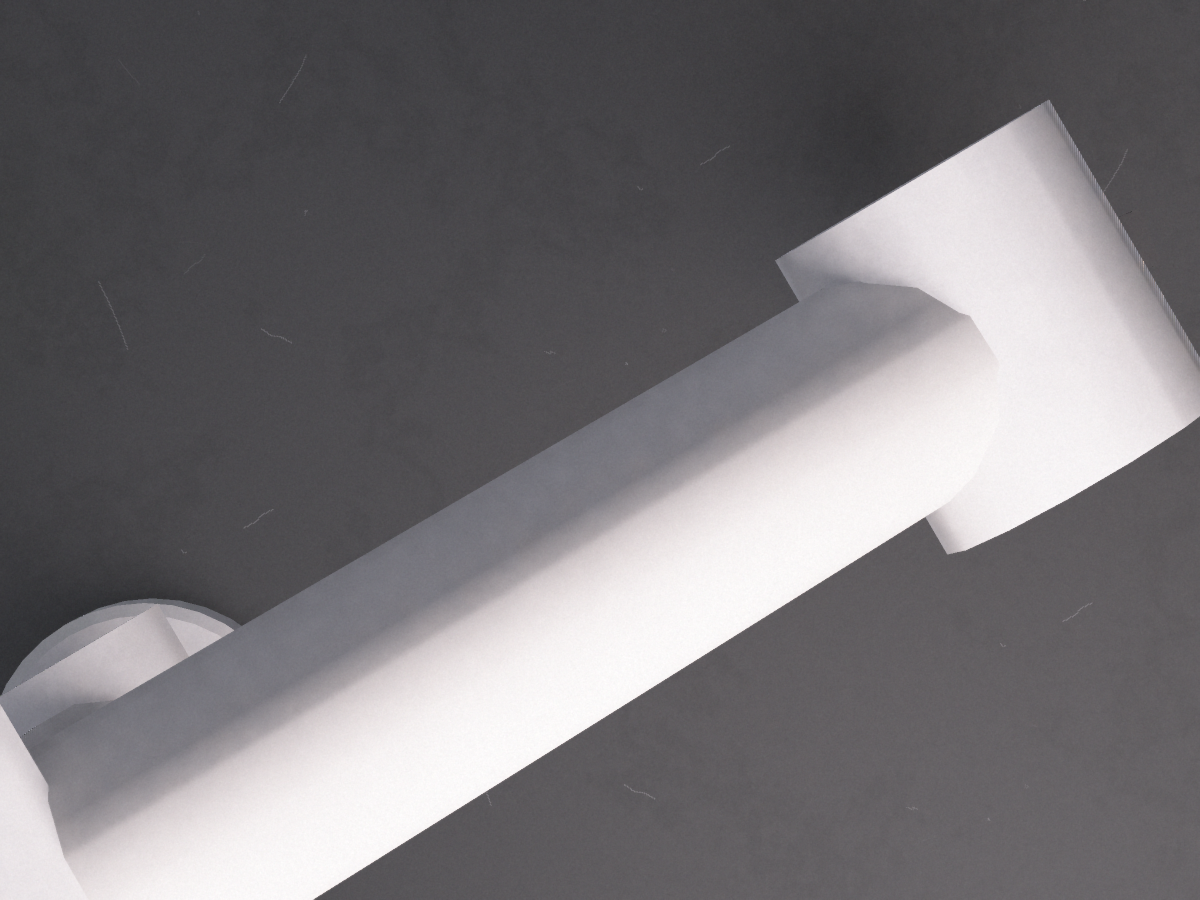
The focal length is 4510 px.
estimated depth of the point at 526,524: 42.8 inches.
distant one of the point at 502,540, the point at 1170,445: The point at 1170,445.
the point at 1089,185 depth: 46.2 inches.
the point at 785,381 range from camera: 44.4 inches.
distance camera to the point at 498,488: 43.5 inches.
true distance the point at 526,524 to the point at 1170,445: 20.8 inches.
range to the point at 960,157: 45.3 inches.
